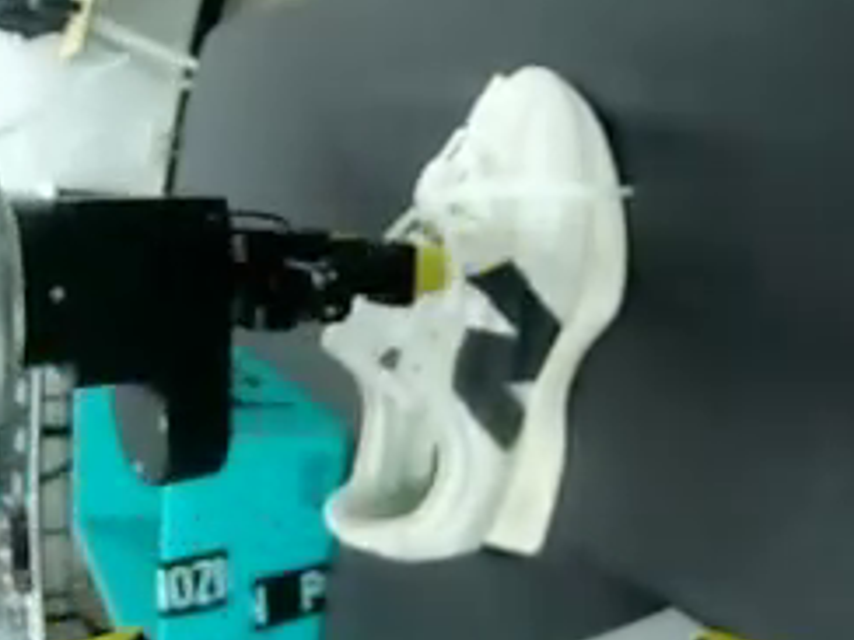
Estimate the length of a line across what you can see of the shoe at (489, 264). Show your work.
Actual span ≈ 28.2 cm
Endpoints: (395, 556), (552, 70)
Apparent span = sqrt((552 - 395)^2 + (556 - 70)^2) = 511 px
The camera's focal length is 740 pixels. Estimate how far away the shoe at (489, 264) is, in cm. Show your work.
Distance from the camera = focal length * actual span / apparent span = 740 * 28.2 / 511 = 40.8 cm
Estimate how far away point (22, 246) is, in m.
0.211
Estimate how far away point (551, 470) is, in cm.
41.6
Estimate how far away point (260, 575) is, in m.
0.600
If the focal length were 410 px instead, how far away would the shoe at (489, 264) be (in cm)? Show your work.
Distance from the camera = focal length * actual span / apparent span = 410 * 28.2 / 511 = 22.6 cm
